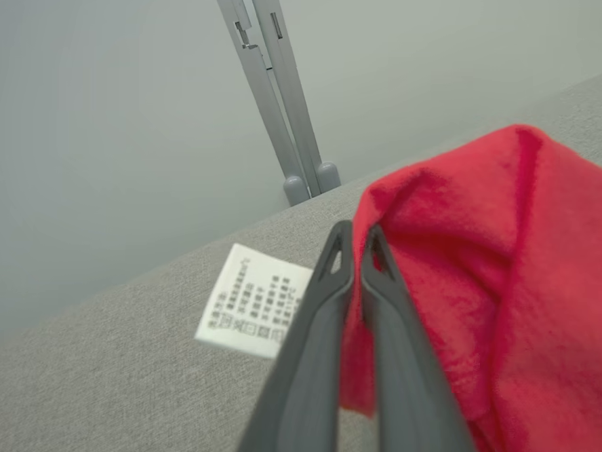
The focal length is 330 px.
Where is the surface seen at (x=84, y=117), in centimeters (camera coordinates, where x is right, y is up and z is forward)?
(-29.3, 14.8, 47.4)

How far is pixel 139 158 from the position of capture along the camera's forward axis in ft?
1.72

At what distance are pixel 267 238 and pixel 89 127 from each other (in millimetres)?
346

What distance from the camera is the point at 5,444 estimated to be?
0.22 metres

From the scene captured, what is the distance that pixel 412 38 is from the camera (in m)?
0.53

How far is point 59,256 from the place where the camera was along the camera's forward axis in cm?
57.6

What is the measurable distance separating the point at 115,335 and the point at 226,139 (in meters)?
0.36

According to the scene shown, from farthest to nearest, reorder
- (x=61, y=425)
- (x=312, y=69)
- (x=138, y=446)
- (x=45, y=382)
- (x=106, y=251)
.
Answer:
(x=106, y=251) > (x=312, y=69) > (x=45, y=382) > (x=61, y=425) > (x=138, y=446)

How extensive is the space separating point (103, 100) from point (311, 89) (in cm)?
29.6

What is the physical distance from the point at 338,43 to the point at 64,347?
19.87 inches

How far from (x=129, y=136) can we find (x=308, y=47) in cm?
29.5

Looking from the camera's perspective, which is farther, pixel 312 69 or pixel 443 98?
pixel 443 98

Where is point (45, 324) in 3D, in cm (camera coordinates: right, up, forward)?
(-21.3, -8.3, 30.0)

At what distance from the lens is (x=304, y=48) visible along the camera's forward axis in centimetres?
49.7

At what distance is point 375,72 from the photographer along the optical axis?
1.782ft

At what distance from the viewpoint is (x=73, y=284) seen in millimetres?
610

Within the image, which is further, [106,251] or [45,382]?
[106,251]

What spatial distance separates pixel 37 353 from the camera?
0.894ft

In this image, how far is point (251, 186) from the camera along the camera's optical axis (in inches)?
23.74

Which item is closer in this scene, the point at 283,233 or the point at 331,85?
the point at 283,233

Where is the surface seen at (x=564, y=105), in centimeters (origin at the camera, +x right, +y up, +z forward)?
(32.5, 14.9, 36.2)

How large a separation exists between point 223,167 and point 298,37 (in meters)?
0.24

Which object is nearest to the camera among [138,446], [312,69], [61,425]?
[138,446]
